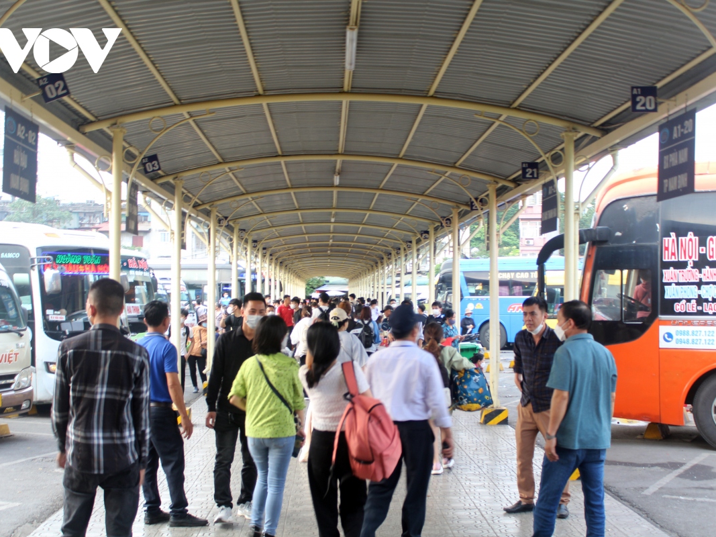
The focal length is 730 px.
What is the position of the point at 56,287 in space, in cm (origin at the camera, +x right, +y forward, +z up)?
(-497, 1198, -31)

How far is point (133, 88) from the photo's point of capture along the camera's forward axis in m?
7.42

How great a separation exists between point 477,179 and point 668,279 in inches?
160

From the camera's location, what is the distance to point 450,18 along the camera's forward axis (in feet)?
20.2

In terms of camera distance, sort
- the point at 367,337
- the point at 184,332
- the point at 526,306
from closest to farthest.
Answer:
the point at 526,306 < the point at 367,337 < the point at 184,332

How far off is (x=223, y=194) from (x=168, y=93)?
20.6 ft

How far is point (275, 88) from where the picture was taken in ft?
25.9

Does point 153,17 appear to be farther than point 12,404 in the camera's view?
No

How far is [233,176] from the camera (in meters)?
12.2

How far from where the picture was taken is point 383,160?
11.1 metres

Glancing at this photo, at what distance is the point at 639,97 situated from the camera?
268 inches

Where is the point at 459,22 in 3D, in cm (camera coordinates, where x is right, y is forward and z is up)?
(88, 623, 211)

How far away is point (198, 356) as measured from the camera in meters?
13.6

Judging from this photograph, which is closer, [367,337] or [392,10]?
[392,10]

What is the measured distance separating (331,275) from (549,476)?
159 ft

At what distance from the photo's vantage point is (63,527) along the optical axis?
3574 mm

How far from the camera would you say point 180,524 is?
553 centimetres

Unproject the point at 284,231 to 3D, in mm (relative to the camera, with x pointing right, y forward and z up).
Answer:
(-2411, 23707, 1195)

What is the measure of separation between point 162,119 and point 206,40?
254 centimetres

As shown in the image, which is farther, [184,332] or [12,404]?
[184,332]

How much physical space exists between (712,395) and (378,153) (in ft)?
18.6

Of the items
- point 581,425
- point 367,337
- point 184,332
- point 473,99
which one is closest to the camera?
point 581,425

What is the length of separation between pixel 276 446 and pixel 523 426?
2156 millimetres
